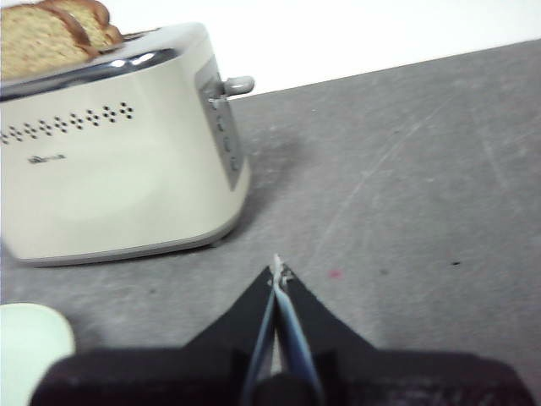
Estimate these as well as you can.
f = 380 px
Operator: Project the fingertip-to-toaster seen at column 119, row 151 vector onto the approach axis: how long is it?
A: 32.4 cm
B: 17.8 cm
Robot: B
Operator: what's the in-plane offset to the toaster seen at column 119, row 151 from the tool tip's line
A: 12.3 cm to the right, then 0.1 cm up
B: 12.3 cm to the left, then 0.1 cm up
Robot: B
